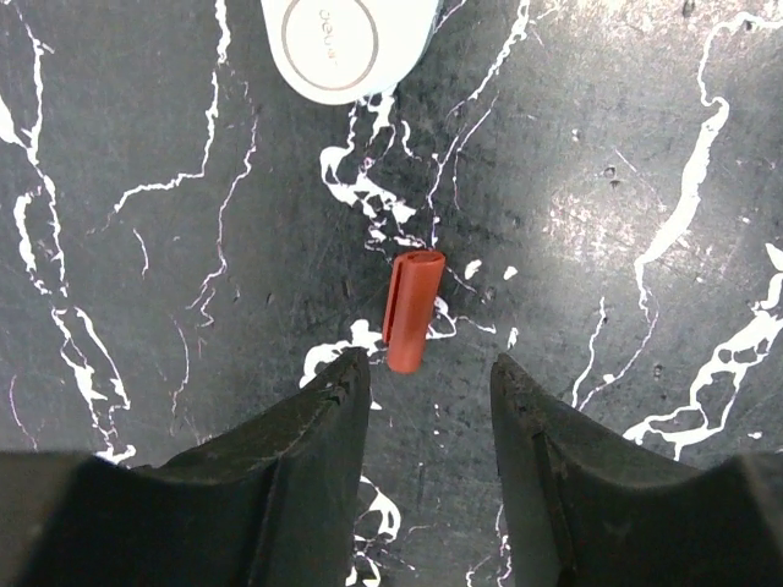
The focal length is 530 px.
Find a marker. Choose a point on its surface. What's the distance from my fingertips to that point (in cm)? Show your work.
Where the fingertips would meet: pixel (427, 361), depth ≈ 14.9 cm
Marker: pixel (417, 268), depth ≈ 15.4 cm
Forward = object depth - fingertip depth = 15.4 - 14.9 = 0.5 cm
Right of the fingertips ≈ -0.3 cm
Down from the fingertips ≈ -2.6 cm
Distance = sqrt(forward^2 + right^2 + down^2) = sqrt(0.5^2 + (-0.3)^2 + (-2.6)^2) = 2.7 cm
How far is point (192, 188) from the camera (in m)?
0.16
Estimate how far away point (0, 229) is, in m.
0.17
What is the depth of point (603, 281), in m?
0.16
